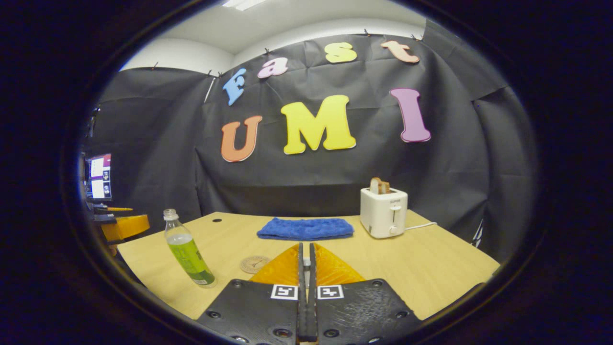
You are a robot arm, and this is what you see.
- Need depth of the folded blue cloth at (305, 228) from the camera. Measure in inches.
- 22.4 inches
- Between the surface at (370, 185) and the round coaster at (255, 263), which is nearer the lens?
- the round coaster at (255, 263)
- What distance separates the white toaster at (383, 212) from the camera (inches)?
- 15.9 inches
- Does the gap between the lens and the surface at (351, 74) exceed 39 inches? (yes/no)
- no
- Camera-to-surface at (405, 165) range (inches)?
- 21.6 inches
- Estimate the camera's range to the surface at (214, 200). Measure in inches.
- 37.4 inches
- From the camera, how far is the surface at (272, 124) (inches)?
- 30.0 inches
